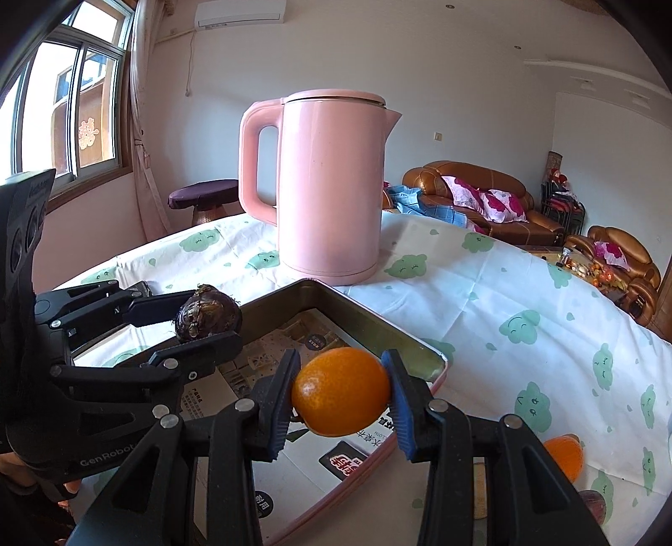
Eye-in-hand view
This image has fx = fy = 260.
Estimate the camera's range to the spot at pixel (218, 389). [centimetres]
17.5 cm
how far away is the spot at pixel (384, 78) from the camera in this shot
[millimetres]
1852 mm
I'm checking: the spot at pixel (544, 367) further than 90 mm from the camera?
yes
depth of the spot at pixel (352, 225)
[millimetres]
283 mm
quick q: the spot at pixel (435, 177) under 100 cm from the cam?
no
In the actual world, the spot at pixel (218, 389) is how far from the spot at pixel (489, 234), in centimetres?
231.6 cm
